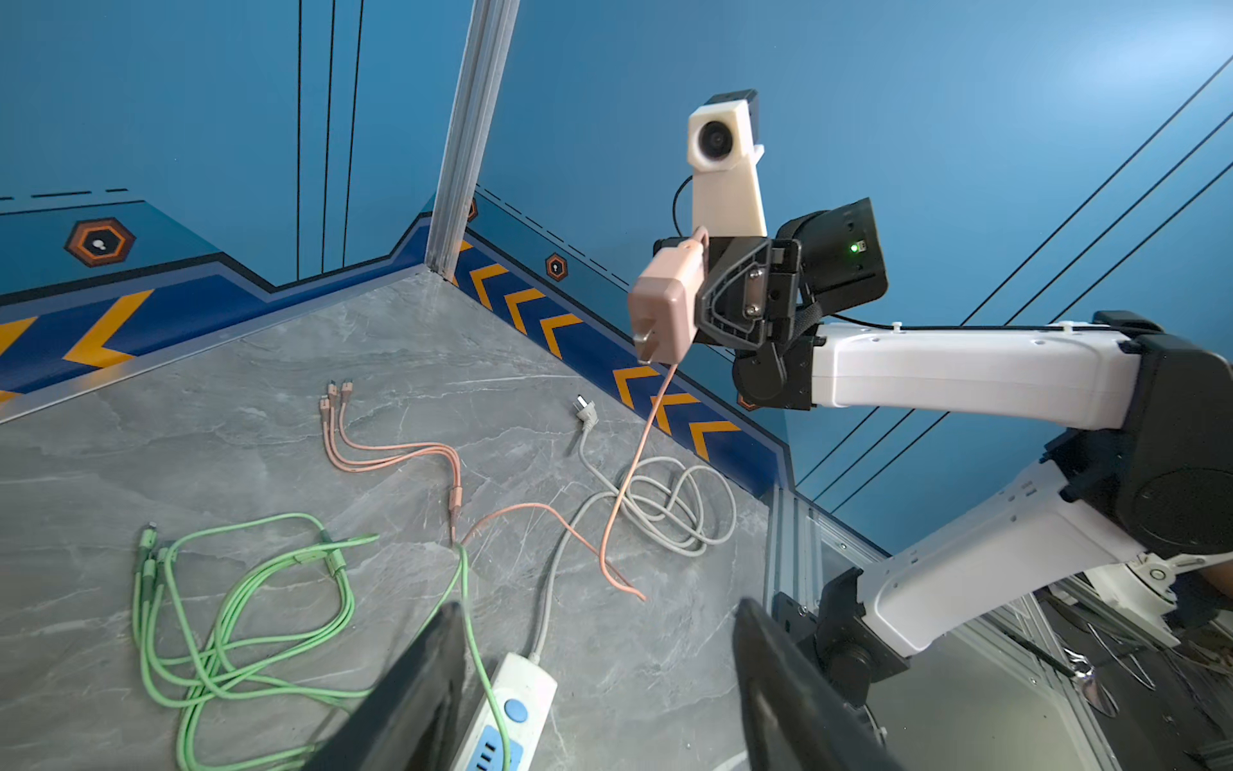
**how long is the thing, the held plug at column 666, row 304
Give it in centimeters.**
5.7 cm

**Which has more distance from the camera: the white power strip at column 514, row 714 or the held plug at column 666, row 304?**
the white power strip

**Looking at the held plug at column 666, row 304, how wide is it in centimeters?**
3.1 cm

